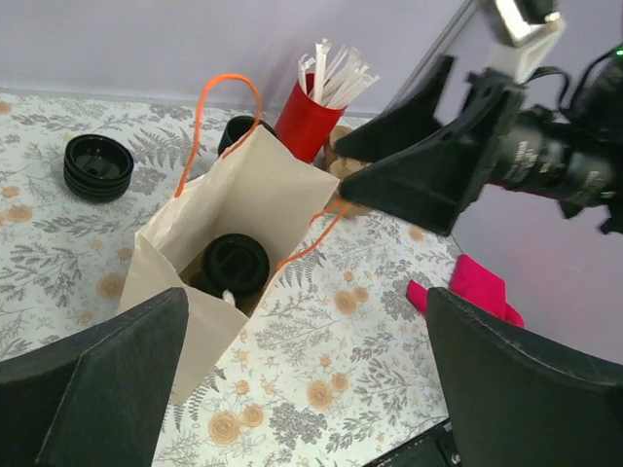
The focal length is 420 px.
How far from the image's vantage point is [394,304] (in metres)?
0.773

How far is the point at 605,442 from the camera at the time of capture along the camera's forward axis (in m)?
0.059

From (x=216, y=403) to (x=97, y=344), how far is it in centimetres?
49.7

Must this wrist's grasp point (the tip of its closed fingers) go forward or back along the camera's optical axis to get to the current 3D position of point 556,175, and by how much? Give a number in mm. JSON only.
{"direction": "forward", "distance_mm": 130}

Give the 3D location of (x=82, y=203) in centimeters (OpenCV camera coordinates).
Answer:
(-33.7, -4.3, 61.4)

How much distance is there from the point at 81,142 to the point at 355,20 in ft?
1.913

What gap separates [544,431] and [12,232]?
2.114 ft

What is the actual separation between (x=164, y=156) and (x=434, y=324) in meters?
0.683

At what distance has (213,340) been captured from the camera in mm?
367

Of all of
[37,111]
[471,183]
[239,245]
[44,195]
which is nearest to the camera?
[471,183]

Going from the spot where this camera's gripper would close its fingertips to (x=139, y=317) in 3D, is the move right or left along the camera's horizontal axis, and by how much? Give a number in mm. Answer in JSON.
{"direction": "left", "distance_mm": 44}

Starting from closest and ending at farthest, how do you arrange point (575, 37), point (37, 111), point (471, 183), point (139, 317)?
point (139, 317) → point (471, 183) → point (37, 111) → point (575, 37)

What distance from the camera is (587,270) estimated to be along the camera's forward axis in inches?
32.18

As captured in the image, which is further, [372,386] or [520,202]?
[520,202]

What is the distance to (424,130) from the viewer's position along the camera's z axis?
35.7cm

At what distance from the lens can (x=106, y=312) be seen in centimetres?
54.2

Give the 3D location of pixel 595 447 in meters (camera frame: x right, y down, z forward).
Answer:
(0.042, 0.032, 0.061)

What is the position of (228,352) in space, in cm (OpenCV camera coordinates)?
(-11.7, 16.7, 58.4)

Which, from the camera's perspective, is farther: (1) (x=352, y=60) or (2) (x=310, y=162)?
(2) (x=310, y=162)

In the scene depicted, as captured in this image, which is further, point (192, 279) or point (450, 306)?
point (192, 279)

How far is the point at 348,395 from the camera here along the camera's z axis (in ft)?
2.058

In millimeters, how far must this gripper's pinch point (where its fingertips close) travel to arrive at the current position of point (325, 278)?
589

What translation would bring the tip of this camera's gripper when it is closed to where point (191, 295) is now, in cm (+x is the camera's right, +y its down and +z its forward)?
(-9.5, 2.9, 18.4)

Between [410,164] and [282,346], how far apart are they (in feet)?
1.409

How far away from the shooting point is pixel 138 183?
677mm

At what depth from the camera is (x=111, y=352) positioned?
91mm

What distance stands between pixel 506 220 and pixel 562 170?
0.722 m
